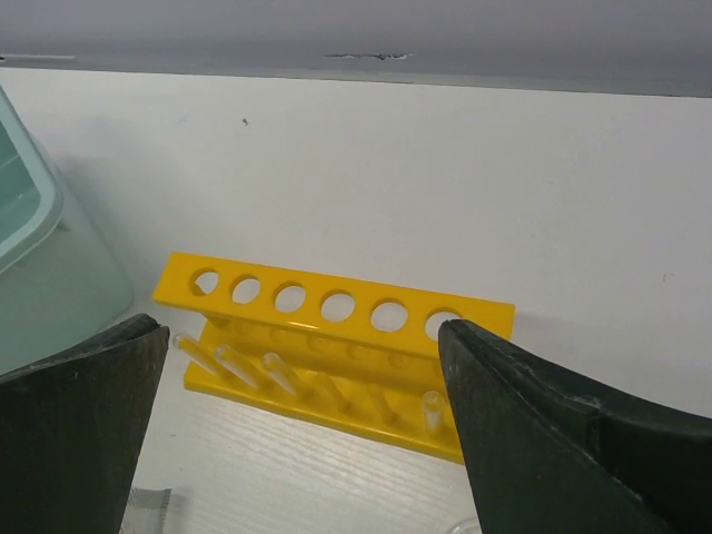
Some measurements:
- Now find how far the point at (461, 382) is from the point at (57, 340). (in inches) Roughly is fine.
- 15 in
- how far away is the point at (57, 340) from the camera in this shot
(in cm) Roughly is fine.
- 38 cm
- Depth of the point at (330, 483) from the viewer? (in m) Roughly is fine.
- 0.32 m
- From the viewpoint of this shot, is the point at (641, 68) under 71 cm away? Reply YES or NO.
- YES
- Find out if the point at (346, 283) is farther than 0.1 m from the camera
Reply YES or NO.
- YES
